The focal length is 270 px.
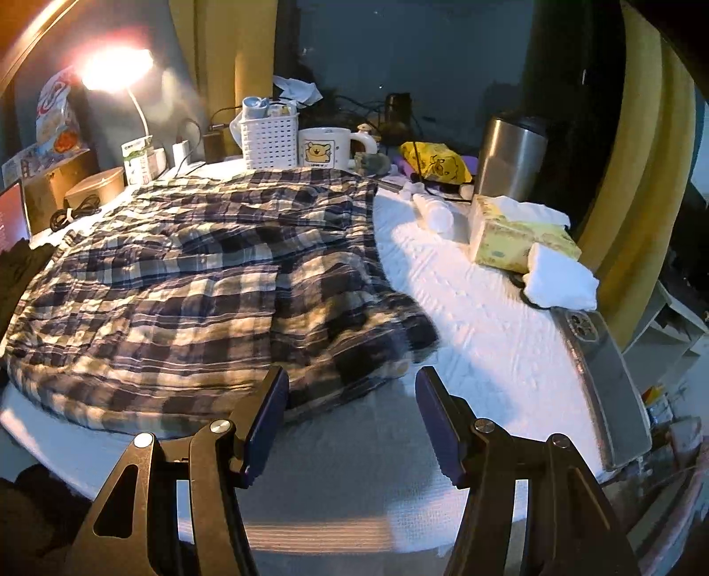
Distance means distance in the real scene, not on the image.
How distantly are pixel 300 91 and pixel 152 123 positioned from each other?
1.091 feet

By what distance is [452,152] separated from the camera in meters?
0.387

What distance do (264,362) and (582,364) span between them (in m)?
0.247

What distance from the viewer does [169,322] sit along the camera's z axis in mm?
167

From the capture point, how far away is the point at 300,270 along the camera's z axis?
0.655 feet

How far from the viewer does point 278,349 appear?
15.7 centimetres

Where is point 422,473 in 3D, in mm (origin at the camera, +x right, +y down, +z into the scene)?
(37, 92, 123)

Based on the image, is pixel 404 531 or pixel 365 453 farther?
pixel 365 453

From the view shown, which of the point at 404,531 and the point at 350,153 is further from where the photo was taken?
the point at 350,153

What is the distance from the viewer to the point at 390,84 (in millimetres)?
454

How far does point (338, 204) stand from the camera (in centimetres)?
28.6

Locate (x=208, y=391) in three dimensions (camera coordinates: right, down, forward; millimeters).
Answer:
(-77, 48, 126)

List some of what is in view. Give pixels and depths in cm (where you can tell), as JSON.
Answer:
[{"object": "lamp", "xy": [117, 68]}, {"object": "white textured cloth", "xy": [478, 319], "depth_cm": 20.7}]

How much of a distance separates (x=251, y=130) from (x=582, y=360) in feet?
1.769

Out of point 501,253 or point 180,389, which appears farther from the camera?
point 501,253

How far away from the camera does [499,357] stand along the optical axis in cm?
18.1

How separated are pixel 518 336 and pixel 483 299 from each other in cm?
4.8

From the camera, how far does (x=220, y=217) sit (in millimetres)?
259
